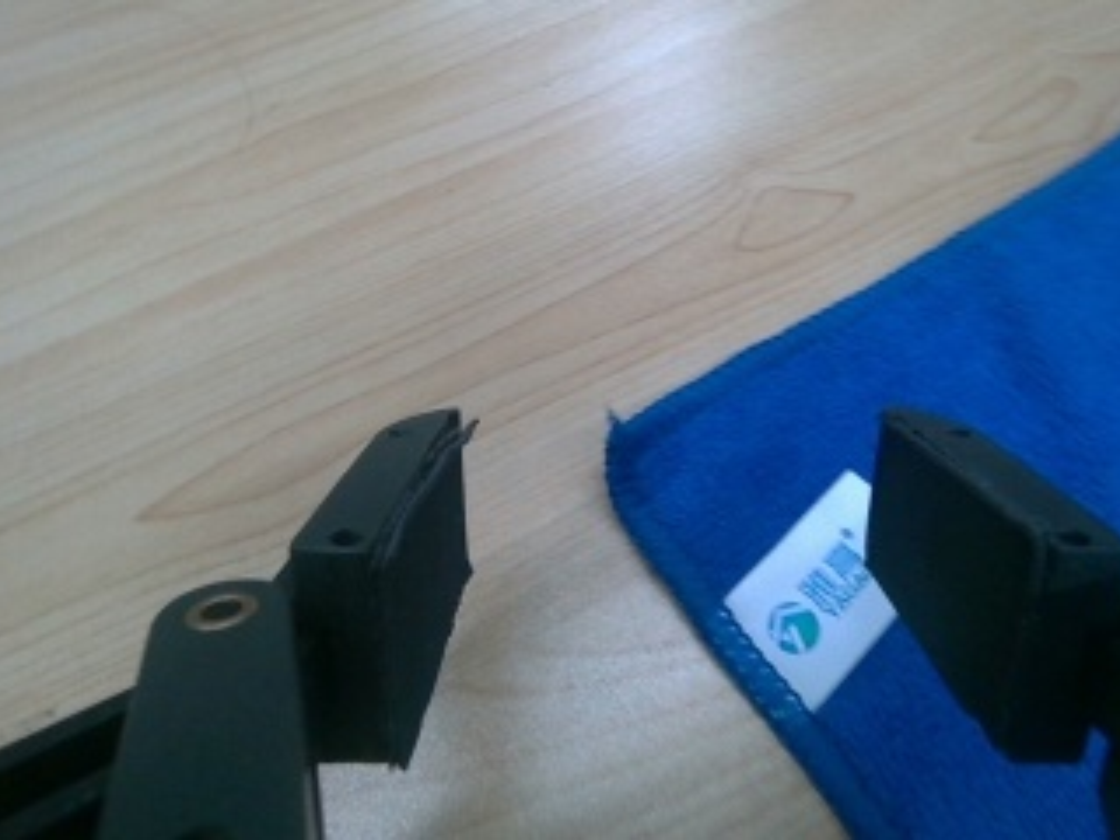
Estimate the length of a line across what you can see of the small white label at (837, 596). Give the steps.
True size ≈ 2.2 cm
Edge pixels: (780, 541), (881, 638)
Apparent size = √((881 − 780)² + (638 − 541)²) = 140 px
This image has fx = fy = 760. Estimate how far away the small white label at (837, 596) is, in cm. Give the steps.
Distance = focal length × true size / apparent size = 760 × 2.2 / 140 = 11.9 cm
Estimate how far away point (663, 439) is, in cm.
13.8
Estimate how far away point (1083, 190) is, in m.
0.167
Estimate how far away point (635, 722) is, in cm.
11.5
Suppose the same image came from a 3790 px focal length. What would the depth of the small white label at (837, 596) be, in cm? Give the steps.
Distance = focal length × true size / apparent size = 3790 × 2.2 / 140 = 59.6 cm
